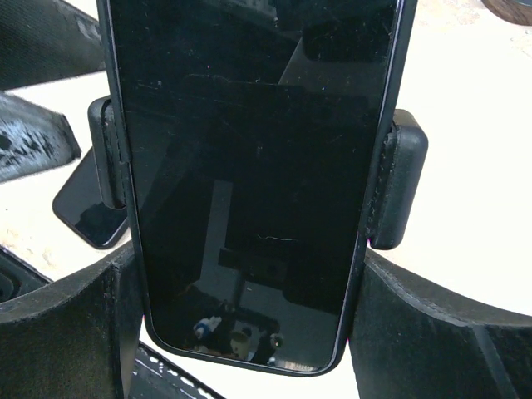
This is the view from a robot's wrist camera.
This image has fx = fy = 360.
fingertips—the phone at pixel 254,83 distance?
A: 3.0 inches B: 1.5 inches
A
